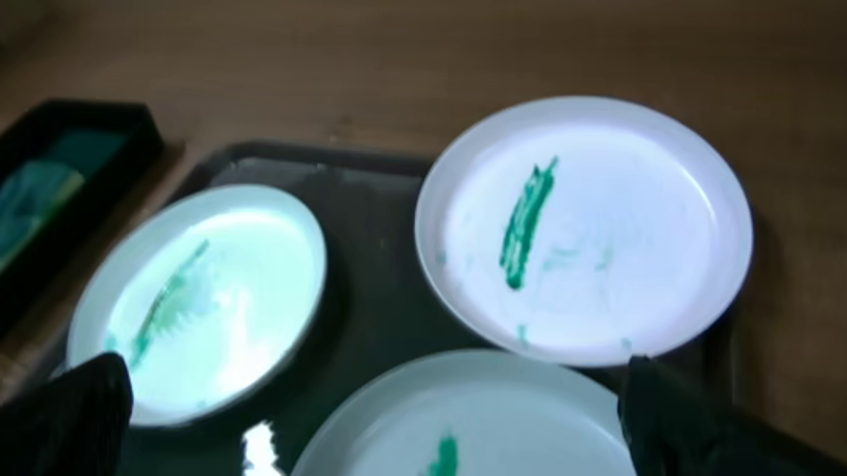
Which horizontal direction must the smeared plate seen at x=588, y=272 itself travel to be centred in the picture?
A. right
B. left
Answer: B. left
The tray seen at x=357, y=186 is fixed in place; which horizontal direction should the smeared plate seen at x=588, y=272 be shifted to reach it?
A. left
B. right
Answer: A. left
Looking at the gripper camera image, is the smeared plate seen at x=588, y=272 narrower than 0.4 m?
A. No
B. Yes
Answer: B. Yes
